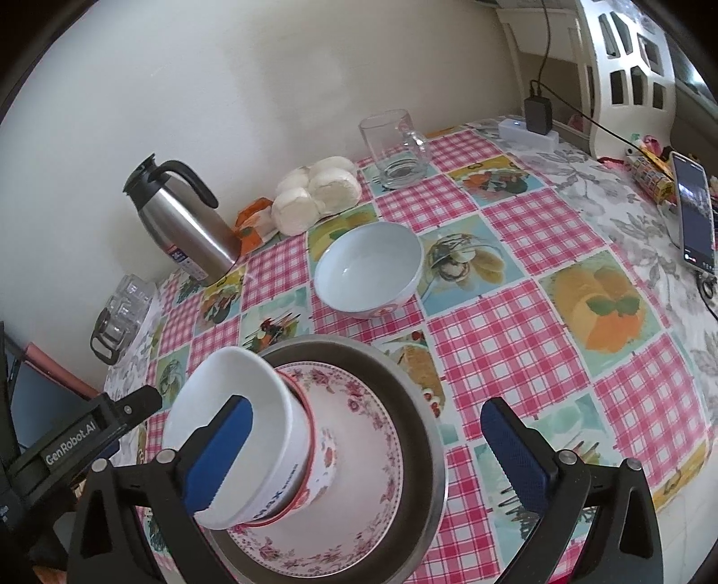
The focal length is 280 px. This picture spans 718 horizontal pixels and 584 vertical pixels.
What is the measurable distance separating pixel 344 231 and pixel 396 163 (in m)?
0.137

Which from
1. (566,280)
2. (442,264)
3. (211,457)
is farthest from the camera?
(442,264)

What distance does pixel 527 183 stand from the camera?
0.312 meters

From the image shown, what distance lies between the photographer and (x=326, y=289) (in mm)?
278

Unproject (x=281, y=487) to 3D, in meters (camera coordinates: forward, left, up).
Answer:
(0.121, 0.044, -0.090)

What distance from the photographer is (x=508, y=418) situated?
8.7 centimetres

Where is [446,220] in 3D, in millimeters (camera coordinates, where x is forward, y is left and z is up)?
(329, -107, 124)

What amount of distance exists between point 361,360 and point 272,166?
1.716ft

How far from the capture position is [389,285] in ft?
0.899

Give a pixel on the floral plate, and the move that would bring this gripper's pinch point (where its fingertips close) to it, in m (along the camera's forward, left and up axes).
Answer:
[364,454], offset (0.059, 0.001, -0.066)

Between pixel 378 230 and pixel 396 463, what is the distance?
9.12 inches

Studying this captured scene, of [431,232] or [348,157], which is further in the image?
[348,157]

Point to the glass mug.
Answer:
(395, 146)

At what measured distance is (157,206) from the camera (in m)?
0.346

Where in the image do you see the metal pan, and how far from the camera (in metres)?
(418, 404), 0.172 metres

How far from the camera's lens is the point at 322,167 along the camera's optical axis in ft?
1.310

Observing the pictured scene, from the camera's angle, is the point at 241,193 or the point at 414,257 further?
the point at 241,193

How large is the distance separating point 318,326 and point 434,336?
0.447ft

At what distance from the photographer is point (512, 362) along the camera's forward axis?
21.6cm

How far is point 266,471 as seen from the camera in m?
0.114
